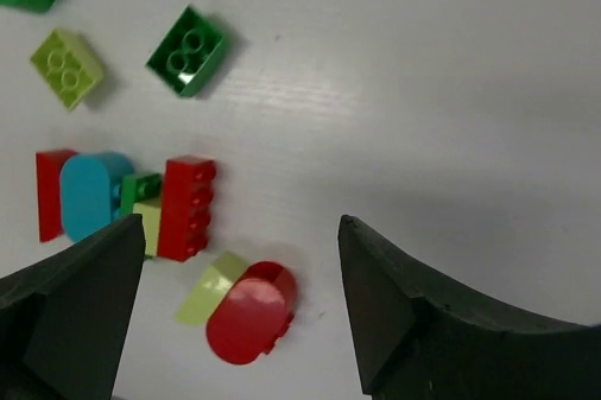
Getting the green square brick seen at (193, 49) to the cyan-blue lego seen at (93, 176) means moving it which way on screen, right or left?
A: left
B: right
A: left
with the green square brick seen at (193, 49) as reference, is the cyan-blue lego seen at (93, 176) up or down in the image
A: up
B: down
B: down
